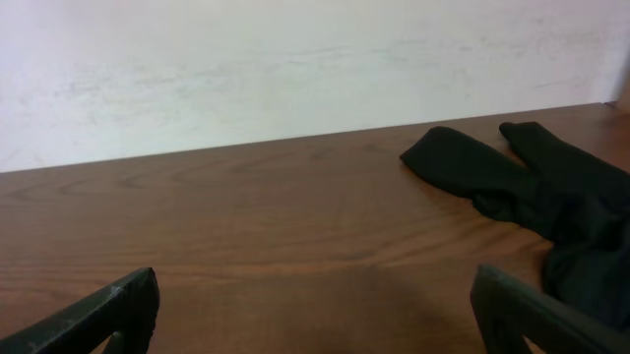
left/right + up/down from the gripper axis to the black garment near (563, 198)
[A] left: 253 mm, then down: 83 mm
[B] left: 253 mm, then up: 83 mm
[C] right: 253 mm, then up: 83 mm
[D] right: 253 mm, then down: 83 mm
D
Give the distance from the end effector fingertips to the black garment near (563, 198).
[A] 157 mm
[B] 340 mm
B
